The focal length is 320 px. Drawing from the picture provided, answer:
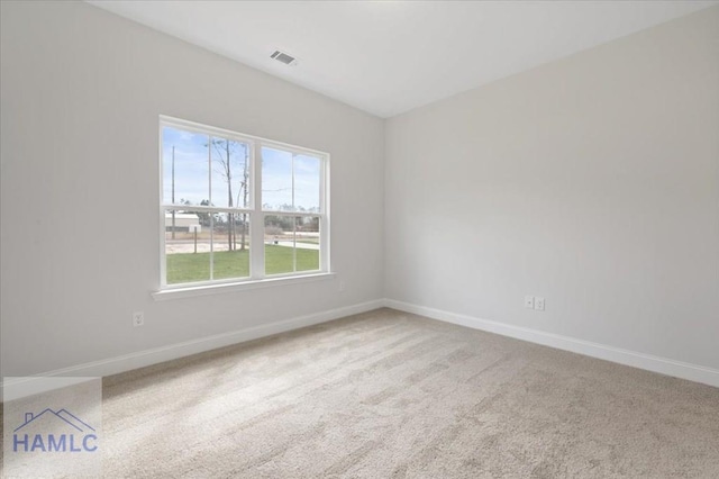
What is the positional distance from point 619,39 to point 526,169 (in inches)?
48.6

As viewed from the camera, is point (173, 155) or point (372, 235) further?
point (372, 235)

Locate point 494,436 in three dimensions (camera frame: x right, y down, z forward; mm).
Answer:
(749, 1091, 1767)

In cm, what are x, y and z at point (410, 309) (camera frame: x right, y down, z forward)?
(70, 96, 436)

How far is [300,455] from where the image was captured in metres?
1.61

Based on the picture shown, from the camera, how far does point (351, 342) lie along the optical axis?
3.21 m

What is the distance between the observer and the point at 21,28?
2.11 meters

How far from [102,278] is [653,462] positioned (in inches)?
142

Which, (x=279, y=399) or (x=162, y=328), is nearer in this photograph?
(x=279, y=399)

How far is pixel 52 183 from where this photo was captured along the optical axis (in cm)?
223

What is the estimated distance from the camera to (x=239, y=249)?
3287 millimetres

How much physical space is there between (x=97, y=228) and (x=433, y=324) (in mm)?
3383

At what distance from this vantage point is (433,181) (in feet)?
13.5

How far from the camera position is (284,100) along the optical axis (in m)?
3.50

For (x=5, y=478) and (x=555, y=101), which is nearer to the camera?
(x=5, y=478)

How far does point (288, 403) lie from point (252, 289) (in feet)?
4.75

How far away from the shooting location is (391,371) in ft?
8.45

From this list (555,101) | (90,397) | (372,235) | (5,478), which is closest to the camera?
(5,478)

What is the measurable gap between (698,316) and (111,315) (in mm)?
4499

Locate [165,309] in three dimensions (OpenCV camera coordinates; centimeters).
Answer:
(-166, 60, 273)

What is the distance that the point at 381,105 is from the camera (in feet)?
13.6

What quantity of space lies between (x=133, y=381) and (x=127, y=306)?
1.89 ft

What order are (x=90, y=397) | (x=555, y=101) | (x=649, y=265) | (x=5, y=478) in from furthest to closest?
1. (x=555, y=101)
2. (x=649, y=265)
3. (x=90, y=397)
4. (x=5, y=478)
